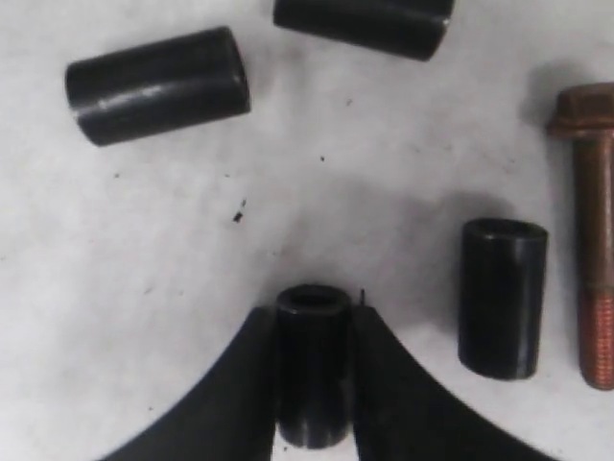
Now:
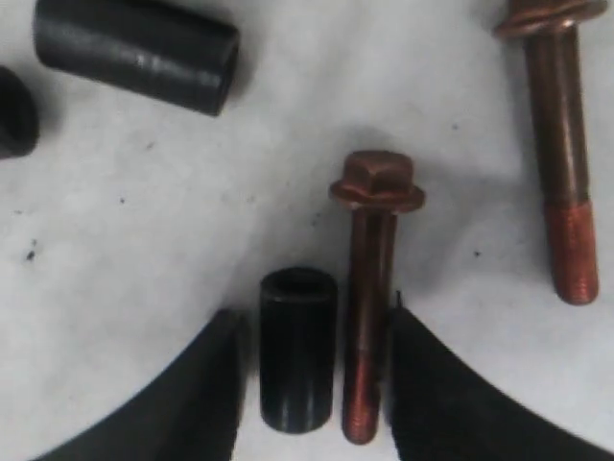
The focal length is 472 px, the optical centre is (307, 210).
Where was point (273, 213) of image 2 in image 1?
[462, 161]
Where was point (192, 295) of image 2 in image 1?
[382, 249]
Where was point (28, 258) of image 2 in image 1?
[234, 220]
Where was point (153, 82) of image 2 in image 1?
[380, 25]
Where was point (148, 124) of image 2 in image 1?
[346, 81]
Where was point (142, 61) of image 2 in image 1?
[374, 5]
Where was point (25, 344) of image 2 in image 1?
[225, 307]
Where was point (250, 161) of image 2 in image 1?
[441, 110]
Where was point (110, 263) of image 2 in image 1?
[307, 221]
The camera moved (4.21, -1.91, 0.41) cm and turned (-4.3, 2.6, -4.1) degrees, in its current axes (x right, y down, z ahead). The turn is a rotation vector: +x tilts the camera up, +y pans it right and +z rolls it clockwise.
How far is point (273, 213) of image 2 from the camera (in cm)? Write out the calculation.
Match in image 1: (462, 161)
Lens distortion: small
With the camera's turn undone = (462, 161) rotated by (4.3, -2.6, 4.1) degrees = (444, 136)
Disparity in x = 444 - 273 = 171 px
Pixels from centre = 444 - 307 = 137 px
Depth = (focal length · move right - pixels from centre · move ahead) / disparity = (472 · 4.21 - 137 · 0.41) / 171 = (1987.12 - 56.17) / 171 = 1930.95 / 171 = 11.3 cm
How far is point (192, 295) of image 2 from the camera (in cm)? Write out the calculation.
Match in image 1: (382, 249)
Lens distortion: small
With the camera's turn undone = (382, 249) rotated by (4.3, -2.6, 4.1) degrees = (358, 218)
Disparity in x = 358 - 192 = 166 px
Pixels from centre = 358 - 307 = 51 px
Depth = (focal length · move right - pixels from centre · move ahead) / disparity = (472 · 4.21 - 51 · 0.41) / 166 = (1987.12 - 20.91) / 166 = 1966.21 / 166 = 11.8 cm
